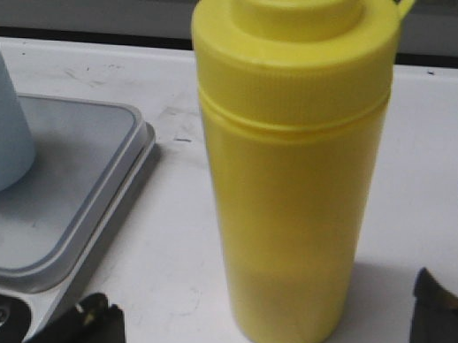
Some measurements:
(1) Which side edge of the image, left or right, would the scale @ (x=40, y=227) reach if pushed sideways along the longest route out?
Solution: Right
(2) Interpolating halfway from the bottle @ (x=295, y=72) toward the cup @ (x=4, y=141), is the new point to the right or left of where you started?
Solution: Left
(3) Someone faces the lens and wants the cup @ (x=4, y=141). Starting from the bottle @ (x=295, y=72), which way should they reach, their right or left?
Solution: Right
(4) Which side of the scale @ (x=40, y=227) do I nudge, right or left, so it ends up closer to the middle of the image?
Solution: Left
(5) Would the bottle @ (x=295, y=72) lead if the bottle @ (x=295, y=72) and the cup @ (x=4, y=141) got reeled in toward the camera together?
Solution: Yes
